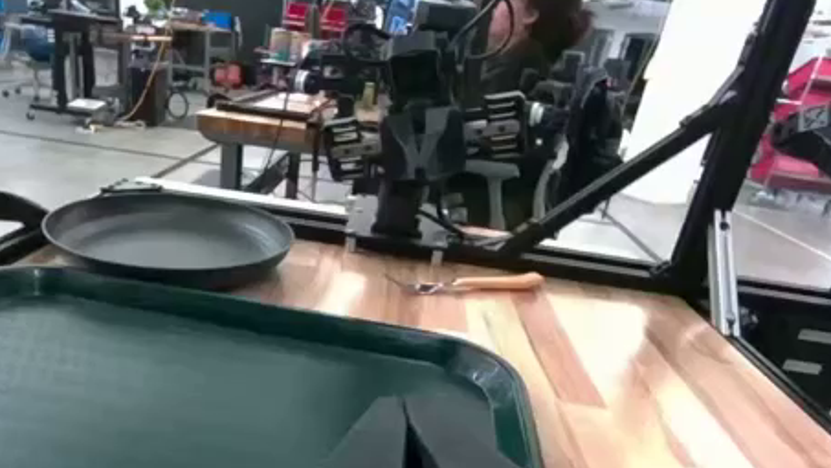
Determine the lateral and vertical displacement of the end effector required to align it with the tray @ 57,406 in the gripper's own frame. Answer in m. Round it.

0.20 metres left; 0.12 metres down

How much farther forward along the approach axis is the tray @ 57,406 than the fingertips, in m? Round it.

approx. 0.24 metres

